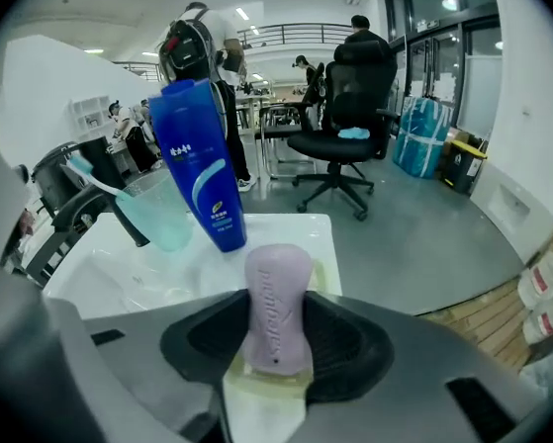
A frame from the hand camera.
depth of the blue bottle
[inches] Round it. Answer: It's roughly 4in from the lens.
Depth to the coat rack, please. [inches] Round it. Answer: I don't see the coat rack anywhere in the frame.
What is the direct line distance between the spot at <277, 196> and the spot at <300, 141> in inches? Round it. Answer: My estimate is 18in.
How far back from the lens is the pale green cup in inches? Round it. Answer: Close to 6in.
